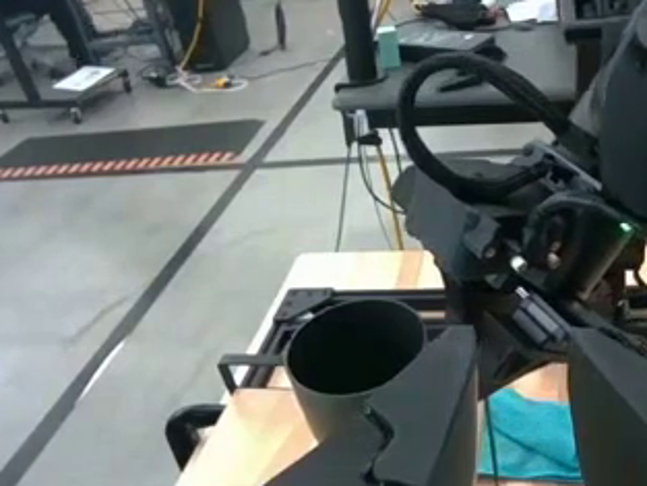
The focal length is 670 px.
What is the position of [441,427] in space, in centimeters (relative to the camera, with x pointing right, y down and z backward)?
(1.2, 1.9, -7.0)

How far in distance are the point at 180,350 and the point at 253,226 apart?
73.8 centimetres

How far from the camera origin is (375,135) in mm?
1113

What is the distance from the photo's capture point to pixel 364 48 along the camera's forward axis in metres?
1.00

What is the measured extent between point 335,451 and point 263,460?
0.43 m

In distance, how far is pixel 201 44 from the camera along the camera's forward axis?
15.172 ft

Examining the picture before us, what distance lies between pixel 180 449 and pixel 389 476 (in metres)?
0.69

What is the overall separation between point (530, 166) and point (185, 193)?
3.02 meters

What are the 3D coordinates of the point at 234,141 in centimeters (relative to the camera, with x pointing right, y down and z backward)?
(-44.1, -52.9, -365.3)

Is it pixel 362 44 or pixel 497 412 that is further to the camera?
pixel 362 44

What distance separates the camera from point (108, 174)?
141.28 inches

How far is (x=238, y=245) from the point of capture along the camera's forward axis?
2765 mm

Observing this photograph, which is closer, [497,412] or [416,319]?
[416,319]

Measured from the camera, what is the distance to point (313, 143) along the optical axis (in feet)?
11.26

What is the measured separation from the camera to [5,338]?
8.385 ft

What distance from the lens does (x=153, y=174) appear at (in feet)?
11.44

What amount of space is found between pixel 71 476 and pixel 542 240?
1.92m

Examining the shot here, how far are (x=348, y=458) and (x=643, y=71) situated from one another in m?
0.20

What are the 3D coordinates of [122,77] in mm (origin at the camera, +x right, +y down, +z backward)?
(-1246, -1060, -4613)

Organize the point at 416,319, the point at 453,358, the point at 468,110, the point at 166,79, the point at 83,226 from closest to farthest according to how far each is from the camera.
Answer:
the point at 453,358, the point at 416,319, the point at 468,110, the point at 83,226, the point at 166,79

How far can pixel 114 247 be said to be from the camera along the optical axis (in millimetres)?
2954

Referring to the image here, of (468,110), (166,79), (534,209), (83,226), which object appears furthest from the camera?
(166,79)

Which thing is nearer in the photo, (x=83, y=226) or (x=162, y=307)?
(x=162, y=307)
